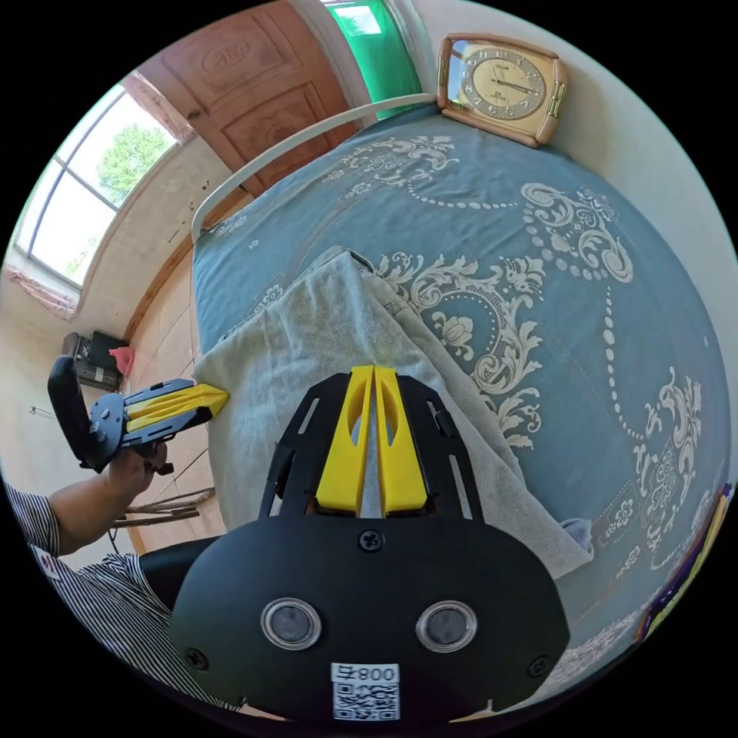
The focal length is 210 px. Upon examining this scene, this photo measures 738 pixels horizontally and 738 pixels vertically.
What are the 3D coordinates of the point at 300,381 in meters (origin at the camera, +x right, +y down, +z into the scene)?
(-0.083, 0.007, 0.246)

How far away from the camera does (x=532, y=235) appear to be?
0.245 metres

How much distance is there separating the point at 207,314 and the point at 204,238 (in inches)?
13.36

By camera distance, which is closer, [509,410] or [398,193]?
[509,410]

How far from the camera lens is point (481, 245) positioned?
0.867 feet

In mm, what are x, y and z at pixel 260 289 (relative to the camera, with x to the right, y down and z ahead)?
(-205, -160, 350)

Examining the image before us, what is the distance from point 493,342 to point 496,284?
0.086 metres

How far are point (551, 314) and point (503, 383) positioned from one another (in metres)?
0.124

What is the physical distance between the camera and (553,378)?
0.205 meters

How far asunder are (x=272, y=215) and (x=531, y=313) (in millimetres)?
578

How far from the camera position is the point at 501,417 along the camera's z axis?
215 mm

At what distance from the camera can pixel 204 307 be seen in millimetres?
394

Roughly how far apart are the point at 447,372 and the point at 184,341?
2152 mm

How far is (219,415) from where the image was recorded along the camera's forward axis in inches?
10.14

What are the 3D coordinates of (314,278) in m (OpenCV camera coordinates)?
(-0.069, -0.118, 0.241)

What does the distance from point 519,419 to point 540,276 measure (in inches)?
8.14

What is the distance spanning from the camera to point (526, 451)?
0.654 ft

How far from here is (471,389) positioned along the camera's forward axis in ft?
0.659

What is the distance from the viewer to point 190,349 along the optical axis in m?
1.405

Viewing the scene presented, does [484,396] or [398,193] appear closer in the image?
[484,396]
